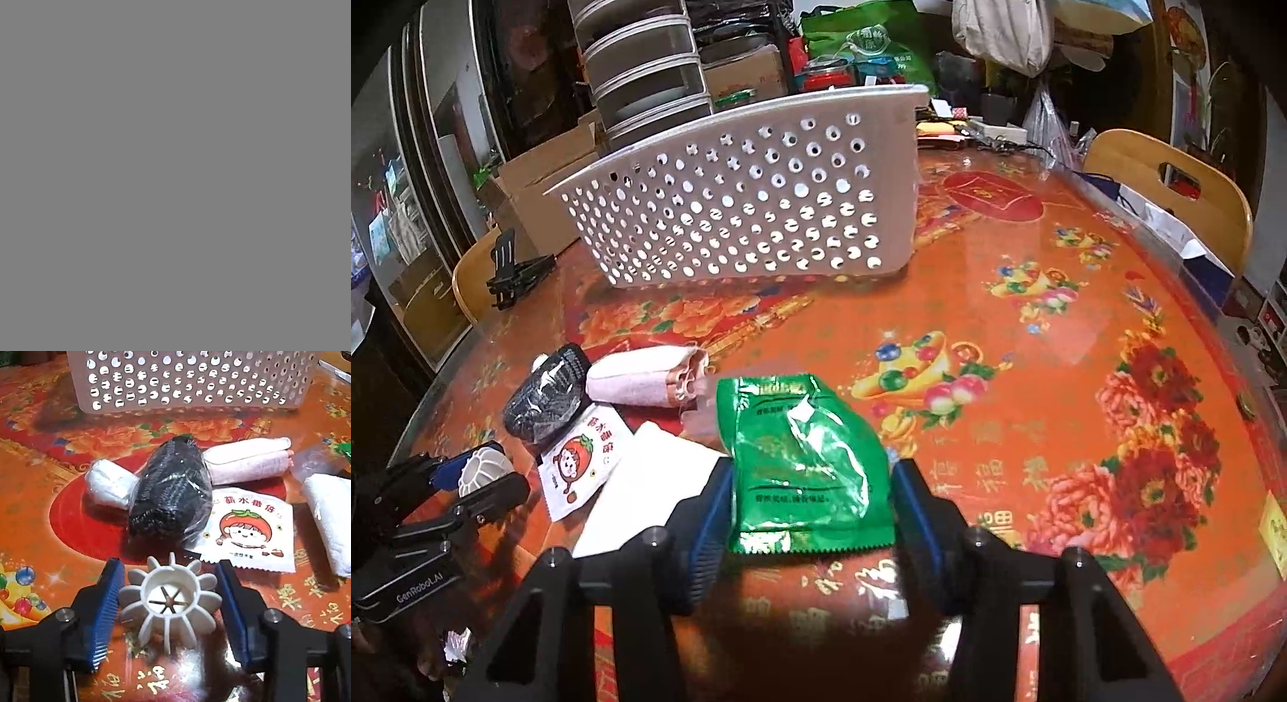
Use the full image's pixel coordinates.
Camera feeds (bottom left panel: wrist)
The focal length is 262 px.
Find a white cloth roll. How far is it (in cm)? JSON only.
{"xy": [109, 486], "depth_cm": 15.7}
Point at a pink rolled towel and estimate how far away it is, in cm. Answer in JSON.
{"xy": [247, 463], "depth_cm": 17.6}
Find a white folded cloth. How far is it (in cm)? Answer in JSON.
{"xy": [339, 518], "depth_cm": 13.7}
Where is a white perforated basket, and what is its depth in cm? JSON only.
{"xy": [188, 357], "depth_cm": 21.4}
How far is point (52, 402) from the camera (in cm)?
29.9
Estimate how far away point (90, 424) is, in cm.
25.6
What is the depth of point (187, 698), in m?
0.095
